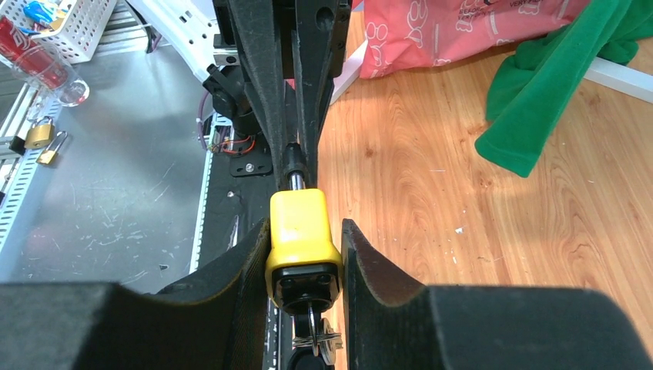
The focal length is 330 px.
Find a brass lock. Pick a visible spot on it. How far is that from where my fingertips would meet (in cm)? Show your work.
Where the fingertips would meet: at (310, 227), depth ≈ 14.9 cm
Brass lock: at (48, 154), depth ≈ 60.1 cm
Ahead = object depth - fingertip depth = 60.1 - 14.9 = 45.2 cm
Right of the fingertips ≈ -49.7 cm
Down from the fingertips ≈ -7.2 cm
Total distance = √(ahead² + right² + down²) = √(45.2² + (-49.7)² + (-7.2)²) = 67.6 cm
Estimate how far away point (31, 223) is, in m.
0.55
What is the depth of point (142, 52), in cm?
71.4
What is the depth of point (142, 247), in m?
0.49
